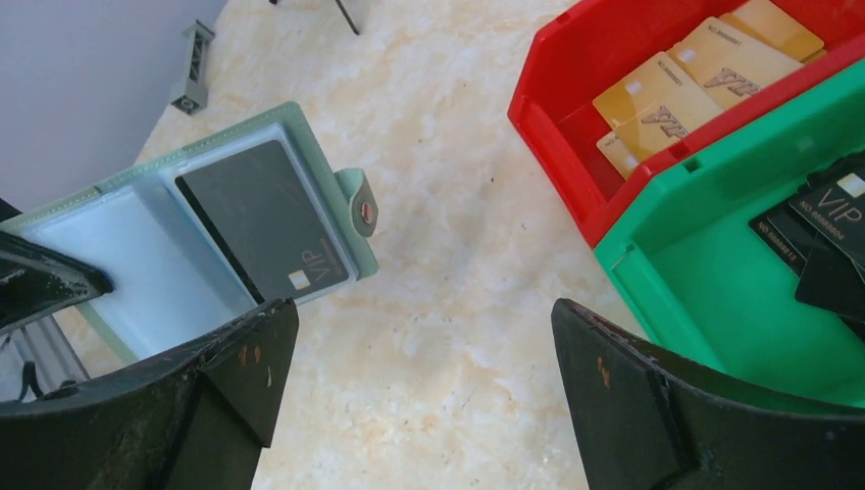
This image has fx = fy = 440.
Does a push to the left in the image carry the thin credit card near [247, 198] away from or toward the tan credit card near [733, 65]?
Away from
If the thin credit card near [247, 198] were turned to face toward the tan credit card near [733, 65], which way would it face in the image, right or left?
Right
